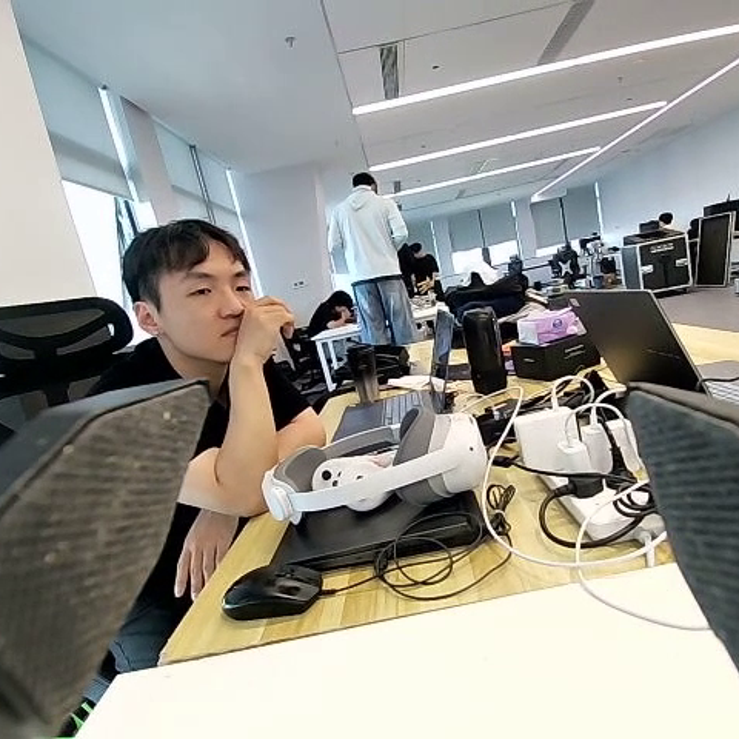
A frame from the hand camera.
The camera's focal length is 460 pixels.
> The headset at (x=439, y=461) is not as close as the black mouse at (x=271, y=591) to which side edge of the photo, left or right?
(a) left (b) right
(a) left
> If the black mouse at (x=271, y=591) stays put and the headset at (x=439, y=461) is nudged so they separate, which way is the headset at (x=439, y=461) nudged, left or right, as the camera sees it?
(a) right (b) left
(a) right
> Printing this photo line by line beginning at the top, would the black mouse at (x=271, y=591) start printing earlier than the headset at (x=439, y=461)?
(a) no (b) yes
(a) no
